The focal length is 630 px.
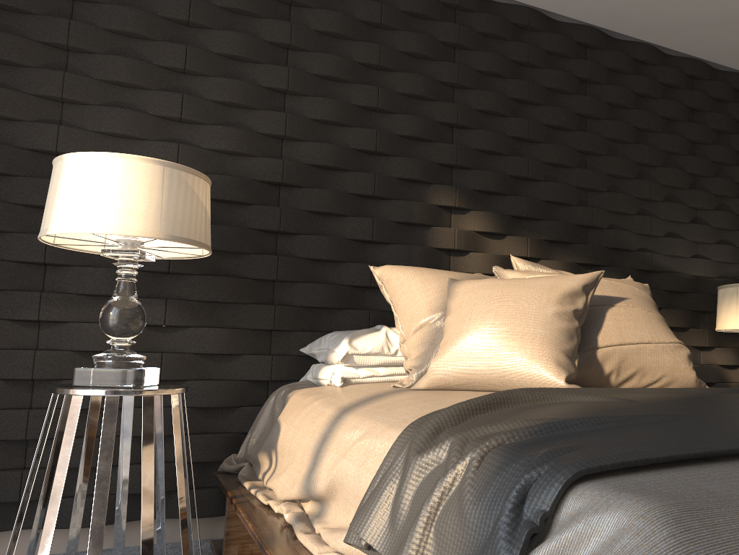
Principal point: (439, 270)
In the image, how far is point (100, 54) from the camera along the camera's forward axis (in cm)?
236

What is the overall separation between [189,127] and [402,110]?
0.92 metres

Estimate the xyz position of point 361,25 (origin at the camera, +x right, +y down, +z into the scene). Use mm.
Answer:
(-346, -1101, 2851)

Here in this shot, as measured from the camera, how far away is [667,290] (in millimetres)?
3501

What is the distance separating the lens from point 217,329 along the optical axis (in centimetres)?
242

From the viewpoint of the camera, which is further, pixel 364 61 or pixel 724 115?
pixel 724 115

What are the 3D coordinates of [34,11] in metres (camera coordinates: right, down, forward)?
(-1.45, -0.93, 2.28)

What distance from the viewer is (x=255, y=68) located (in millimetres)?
2622

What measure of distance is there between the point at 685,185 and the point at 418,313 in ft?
7.14

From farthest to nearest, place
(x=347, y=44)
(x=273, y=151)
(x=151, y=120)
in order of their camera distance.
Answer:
(x=347, y=44) → (x=273, y=151) → (x=151, y=120)

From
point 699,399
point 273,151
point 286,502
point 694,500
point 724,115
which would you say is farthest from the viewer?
point 724,115

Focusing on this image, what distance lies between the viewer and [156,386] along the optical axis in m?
1.87

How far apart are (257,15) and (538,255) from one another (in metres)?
1.66

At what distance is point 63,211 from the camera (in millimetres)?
1695

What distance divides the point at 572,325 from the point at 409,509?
2.91 ft

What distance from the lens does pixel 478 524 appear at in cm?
91

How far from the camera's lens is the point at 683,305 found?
11.6ft

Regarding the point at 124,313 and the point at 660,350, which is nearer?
the point at 124,313

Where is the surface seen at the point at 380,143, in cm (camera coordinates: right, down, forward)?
(-26, -56, 281)

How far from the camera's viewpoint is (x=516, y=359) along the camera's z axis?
1.73 meters

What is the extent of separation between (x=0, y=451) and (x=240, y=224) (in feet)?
3.66

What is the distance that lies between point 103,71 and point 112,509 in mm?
1579

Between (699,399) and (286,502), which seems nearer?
(699,399)
